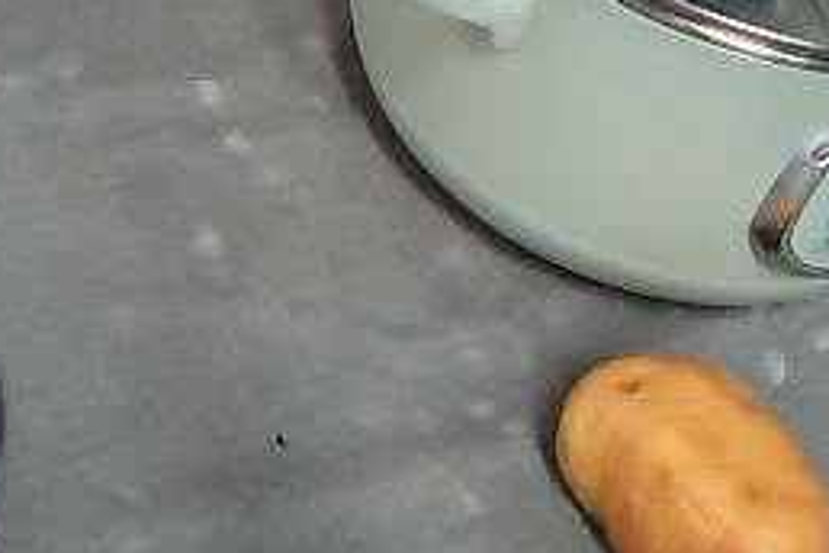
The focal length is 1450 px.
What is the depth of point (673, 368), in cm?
44.8
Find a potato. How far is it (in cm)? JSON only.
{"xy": [708, 499], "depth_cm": 41.2}
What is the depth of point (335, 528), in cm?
43.1
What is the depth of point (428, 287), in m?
0.501
